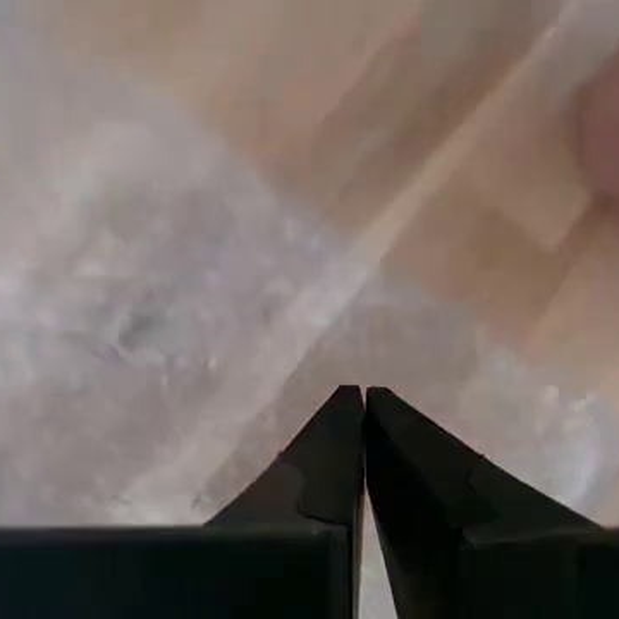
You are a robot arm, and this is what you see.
For alignment with the bubble wrap located at [279, 327], the direction of travel is left.
Projected onto the approach axis, the distance from the fingertips to the bubble wrap located at [279, 327] comes to 7.5 cm.
